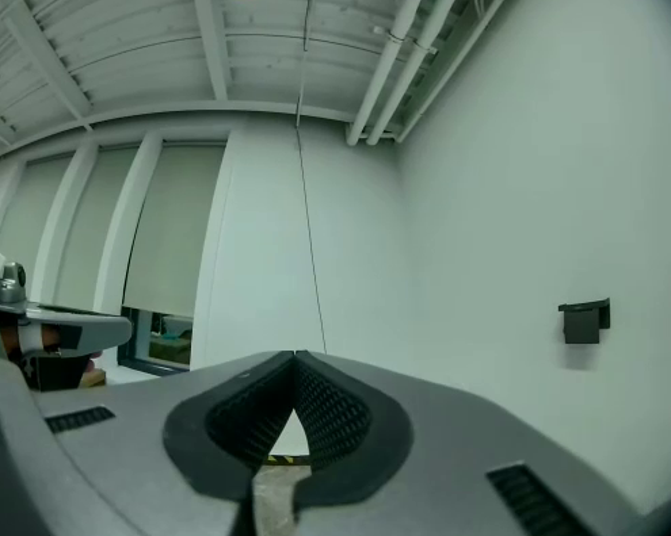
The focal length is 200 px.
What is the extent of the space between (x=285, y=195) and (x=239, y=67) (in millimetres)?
1263

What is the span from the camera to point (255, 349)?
1.204m

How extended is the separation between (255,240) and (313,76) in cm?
151.0

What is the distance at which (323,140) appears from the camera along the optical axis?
1.702 meters

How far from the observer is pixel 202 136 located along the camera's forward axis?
1480 mm

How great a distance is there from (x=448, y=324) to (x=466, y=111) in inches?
52.33

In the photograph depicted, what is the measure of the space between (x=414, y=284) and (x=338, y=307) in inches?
25.40

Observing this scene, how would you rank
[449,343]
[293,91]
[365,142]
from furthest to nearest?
[365,142], [293,91], [449,343]

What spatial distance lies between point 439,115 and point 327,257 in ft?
4.486

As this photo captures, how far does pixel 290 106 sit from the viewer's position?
4.744 ft

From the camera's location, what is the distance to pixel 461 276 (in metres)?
1.154

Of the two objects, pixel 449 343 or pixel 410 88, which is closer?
pixel 449 343

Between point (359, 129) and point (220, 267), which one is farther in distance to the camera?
point (359, 129)

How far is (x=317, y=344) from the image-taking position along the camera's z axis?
52.11 inches

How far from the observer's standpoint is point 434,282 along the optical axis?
4.542 feet

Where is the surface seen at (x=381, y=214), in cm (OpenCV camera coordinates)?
(39.0, -43.9, 167.6)

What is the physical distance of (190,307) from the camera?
1.232 meters

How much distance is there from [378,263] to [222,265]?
1.133m

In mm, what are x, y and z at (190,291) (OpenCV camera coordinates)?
(-1038, 192, 1256)

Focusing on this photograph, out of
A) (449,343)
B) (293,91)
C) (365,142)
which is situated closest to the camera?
(449,343)

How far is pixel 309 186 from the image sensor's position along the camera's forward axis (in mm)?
1551

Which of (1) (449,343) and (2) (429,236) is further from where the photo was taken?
(2) (429,236)

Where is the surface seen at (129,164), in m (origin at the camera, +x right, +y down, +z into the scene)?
(-1.975, -0.996, 1.230)
